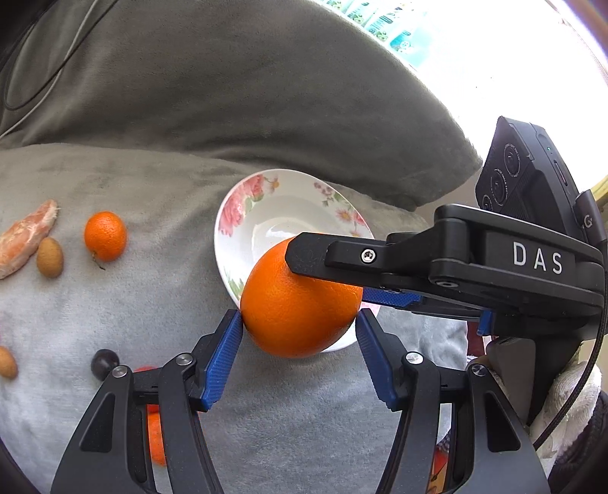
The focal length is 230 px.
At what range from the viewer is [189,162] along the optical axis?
207 millimetres

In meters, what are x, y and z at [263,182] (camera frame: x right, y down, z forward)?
(-0.035, -0.067, 0.216)

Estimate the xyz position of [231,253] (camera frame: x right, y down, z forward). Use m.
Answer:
(-0.052, 0.001, 0.174)

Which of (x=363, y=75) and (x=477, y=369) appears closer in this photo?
(x=477, y=369)

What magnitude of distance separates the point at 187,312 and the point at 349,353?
0.516ft

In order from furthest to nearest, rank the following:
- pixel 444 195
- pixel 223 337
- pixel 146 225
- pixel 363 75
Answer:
pixel 444 195, pixel 363 75, pixel 146 225, pixel 223 337

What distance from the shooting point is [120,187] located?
15.9cm

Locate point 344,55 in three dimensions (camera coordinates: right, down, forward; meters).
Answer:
(0.044, -0.191, 0.163)

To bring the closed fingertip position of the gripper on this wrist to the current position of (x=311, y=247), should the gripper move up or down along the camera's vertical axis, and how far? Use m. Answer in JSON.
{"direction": "up", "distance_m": 0.037}

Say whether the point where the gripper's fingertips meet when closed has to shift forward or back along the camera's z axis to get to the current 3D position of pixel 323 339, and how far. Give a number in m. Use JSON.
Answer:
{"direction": "back", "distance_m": 0.024}

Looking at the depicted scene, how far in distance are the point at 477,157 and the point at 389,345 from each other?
419 millimetres

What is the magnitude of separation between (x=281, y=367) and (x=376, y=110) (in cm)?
28.9

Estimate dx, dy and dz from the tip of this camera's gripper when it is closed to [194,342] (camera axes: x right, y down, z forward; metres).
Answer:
(-0.078, 0.032, 0.022)

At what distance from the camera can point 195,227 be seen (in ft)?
0.616

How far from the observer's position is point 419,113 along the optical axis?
23.3cm

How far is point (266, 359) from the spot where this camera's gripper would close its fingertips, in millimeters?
73

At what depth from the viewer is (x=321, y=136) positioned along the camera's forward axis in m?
0.262

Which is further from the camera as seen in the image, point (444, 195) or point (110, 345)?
point (444, 195)

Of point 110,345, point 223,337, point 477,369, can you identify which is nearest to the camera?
point 477,369

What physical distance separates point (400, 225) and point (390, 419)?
30.1cm

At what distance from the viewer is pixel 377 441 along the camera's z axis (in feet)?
0.593

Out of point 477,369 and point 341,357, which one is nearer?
point 477,369

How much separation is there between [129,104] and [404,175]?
1.310 feet

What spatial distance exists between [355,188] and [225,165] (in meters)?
0.210

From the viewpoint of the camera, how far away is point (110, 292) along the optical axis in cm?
12.9

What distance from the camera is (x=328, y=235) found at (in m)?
0.096

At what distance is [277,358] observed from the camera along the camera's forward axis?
18.0 cm
